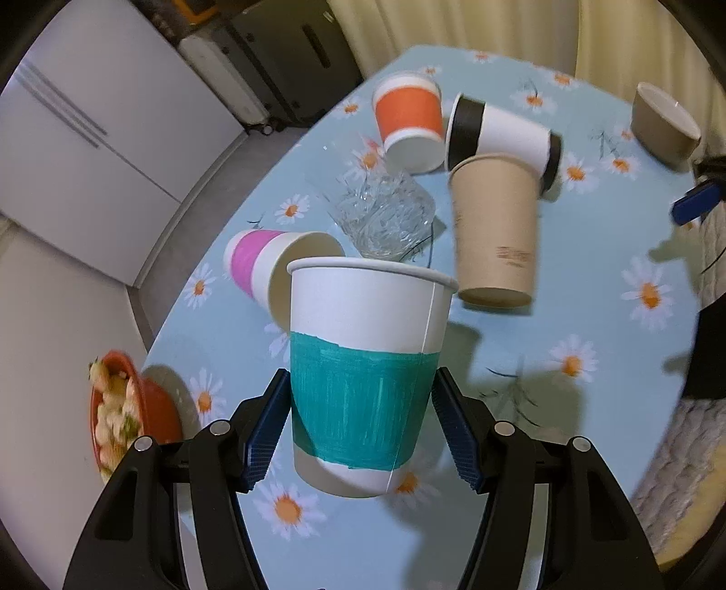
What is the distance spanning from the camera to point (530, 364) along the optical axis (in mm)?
165

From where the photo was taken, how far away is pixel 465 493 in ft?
0.492

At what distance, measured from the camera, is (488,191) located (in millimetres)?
148

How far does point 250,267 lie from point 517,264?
17.5 cm

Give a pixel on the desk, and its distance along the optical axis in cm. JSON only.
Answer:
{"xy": [590, 318], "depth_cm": 15.7}

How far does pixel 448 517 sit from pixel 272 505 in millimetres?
146

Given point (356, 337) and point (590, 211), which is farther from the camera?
point (590, 211)

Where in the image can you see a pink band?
(248, 258)

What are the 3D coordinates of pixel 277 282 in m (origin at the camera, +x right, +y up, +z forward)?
(-0.055, 0.013, 0.171)

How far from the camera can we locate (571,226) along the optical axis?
0.181 metres

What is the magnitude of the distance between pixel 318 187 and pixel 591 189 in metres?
0.248

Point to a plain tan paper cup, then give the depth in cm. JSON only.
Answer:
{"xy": [497, 232], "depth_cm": 14.6}

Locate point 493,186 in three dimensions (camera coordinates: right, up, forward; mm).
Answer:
(79, 71, 148)

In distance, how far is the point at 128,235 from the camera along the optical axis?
95.4 cm

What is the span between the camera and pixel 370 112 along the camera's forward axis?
30.2cm

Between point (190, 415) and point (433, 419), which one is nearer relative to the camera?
point (433, 419)

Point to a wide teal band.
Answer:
(368, 400)

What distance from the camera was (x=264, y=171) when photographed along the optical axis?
104.3 centimetres

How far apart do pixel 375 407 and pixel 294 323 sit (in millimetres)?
42

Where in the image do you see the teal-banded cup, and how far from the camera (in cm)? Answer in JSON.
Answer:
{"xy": [363, 363], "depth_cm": 8.8}

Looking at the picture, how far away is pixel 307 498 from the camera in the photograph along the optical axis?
18.1 centimetres

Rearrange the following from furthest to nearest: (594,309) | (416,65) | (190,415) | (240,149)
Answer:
(240,149)
(416,65)
(190,415)
(594,309)
